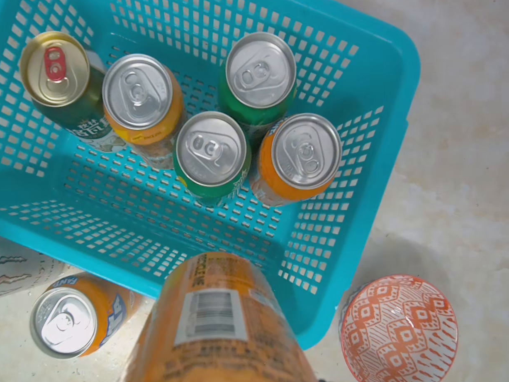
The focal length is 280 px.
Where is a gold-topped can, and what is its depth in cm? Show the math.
Position in the image: (54, 68)
Endpoints: (48, 117), (104, 72)
Size in pixels = sqrt((104 - 48)^2 + (117 - 72)^2) = 72 px
Physical size: about 5.5 cm
Distance = focal length * physical size / size in pixels = 280 * 5.5 / 72 = 21.4 cm
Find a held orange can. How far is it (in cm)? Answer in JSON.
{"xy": [213, 344], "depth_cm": 6.9}
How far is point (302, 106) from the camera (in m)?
0.323
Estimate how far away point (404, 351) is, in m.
0.310
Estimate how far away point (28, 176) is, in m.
0.290
